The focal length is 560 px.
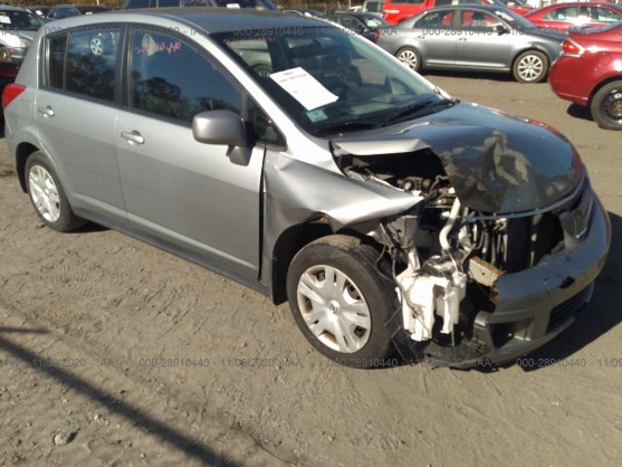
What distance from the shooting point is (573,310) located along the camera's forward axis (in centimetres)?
298

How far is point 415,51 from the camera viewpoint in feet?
41.4

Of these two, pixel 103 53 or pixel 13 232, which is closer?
pixel 103 53

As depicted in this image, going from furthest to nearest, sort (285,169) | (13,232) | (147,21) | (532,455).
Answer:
1. (13,232)
2. (147,21)
3. (285,169)
4. (532,455)

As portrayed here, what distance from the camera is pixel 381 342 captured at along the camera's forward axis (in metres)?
2.87

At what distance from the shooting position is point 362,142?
2.89 meters

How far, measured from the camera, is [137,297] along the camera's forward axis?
3.88 metres

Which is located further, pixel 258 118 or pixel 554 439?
pixel 258 118

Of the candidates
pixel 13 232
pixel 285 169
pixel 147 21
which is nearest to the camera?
pixel 285 169

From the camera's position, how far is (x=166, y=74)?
3580mm

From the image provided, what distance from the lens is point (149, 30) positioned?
12.1ft

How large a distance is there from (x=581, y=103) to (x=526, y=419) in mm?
6426

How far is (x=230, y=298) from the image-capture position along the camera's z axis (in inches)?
151

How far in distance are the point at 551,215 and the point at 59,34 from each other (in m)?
3.86

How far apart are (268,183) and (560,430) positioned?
1907 millimetres

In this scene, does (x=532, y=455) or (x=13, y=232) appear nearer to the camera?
(x=532, y=455)

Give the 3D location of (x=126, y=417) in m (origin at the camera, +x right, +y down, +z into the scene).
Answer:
(-0.91, 0.91, 2.81)

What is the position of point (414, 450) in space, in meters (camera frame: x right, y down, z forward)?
(0.48, 0.99, 2.57)

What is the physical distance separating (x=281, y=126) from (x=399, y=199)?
82 centimetres

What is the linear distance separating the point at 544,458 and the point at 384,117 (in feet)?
6.57

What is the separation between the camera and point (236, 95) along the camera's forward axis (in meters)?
3.23

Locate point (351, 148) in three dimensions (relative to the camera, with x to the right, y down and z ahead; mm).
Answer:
(208, -442, 2896)

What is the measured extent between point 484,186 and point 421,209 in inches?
12.5
